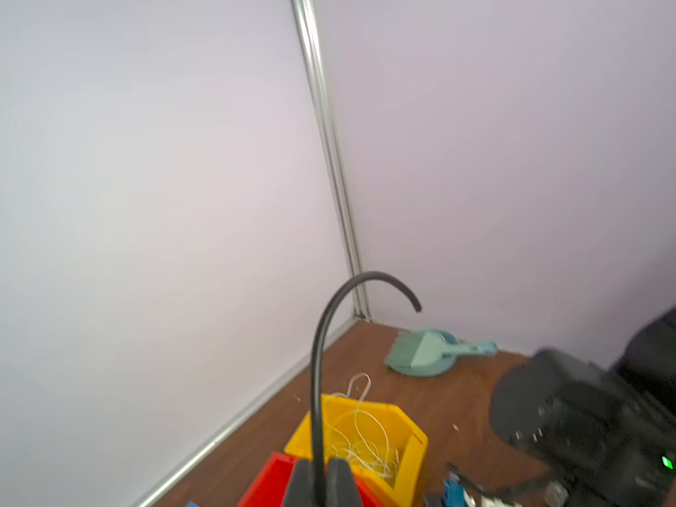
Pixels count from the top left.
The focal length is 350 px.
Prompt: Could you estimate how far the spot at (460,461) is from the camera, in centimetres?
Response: 52.0 centimetres

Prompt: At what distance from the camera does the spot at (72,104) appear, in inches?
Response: 19.0 inches

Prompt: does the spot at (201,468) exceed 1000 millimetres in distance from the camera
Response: No

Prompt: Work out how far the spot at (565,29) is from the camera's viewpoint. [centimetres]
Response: 52.8 centimetres

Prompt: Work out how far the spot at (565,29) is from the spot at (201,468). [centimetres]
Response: 85.8 centimetres

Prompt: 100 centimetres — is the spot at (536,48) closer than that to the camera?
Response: Yes

